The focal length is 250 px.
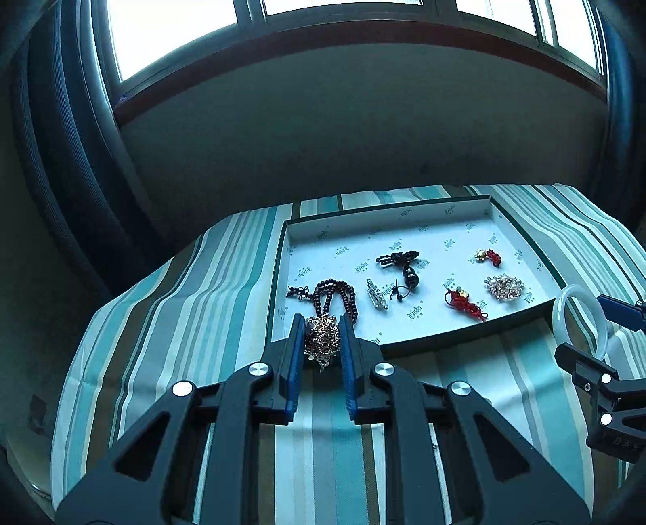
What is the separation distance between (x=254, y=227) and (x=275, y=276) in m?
0.217

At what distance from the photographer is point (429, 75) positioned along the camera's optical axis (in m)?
0.488

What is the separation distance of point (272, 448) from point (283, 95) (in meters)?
0.704

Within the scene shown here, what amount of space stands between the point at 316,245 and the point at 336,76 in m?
0.476

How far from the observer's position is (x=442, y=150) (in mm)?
642

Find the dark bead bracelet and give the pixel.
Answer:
[335,297]

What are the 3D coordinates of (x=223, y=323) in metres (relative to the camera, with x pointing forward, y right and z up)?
(0.285, -0.123, -0.076)

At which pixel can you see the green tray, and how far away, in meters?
(519,320), 0.190 meters

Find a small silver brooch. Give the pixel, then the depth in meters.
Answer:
[378,294], 0.263 meters

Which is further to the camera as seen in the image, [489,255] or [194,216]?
[194,216]

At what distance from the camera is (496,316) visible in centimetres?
21.9

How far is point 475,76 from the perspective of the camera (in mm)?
467

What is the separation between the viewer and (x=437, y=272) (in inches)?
11.15

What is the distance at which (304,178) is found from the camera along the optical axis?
0.707m

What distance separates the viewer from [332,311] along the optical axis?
0.269 metres

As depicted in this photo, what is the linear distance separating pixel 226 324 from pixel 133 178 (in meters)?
0.660

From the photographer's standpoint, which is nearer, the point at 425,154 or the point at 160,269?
the point at 160,269

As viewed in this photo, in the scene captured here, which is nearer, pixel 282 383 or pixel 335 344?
pixel 282 383

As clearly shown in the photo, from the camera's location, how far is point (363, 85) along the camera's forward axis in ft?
1.712

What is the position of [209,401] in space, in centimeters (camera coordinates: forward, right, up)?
(6.1, -3.4, -4.2)
